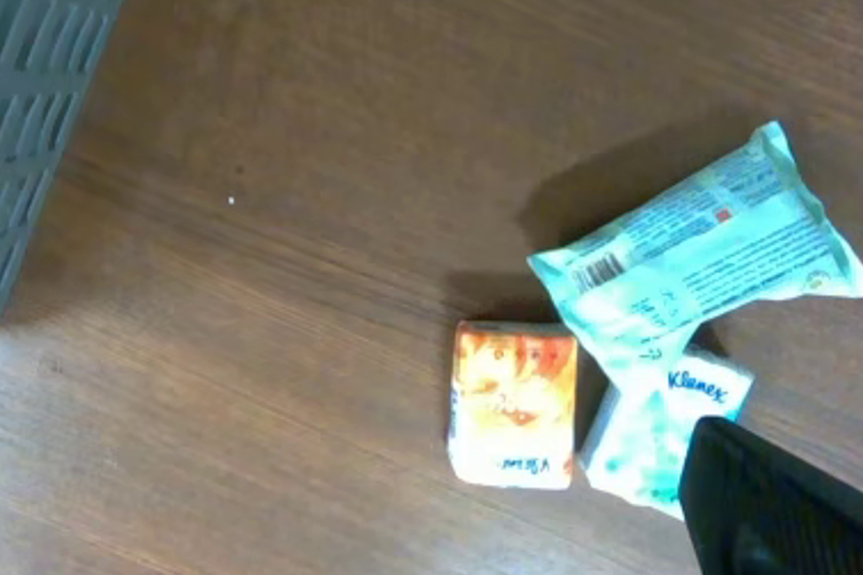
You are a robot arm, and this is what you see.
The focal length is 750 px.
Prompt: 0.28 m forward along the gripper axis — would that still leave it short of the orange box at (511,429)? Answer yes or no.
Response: No.

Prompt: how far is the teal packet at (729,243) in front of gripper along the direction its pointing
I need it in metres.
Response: Looks like 0.209 m.

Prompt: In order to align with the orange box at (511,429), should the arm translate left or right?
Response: The answer is right.

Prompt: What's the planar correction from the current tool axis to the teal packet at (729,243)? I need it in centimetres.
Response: Move the gripper 17.5 cm to the right and 8.5 cm down.

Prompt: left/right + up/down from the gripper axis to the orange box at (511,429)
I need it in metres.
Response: To line the gripper up with the orange box at (511,429) in its own frame, it should move 0.088 m to the right and 0.176 m down.

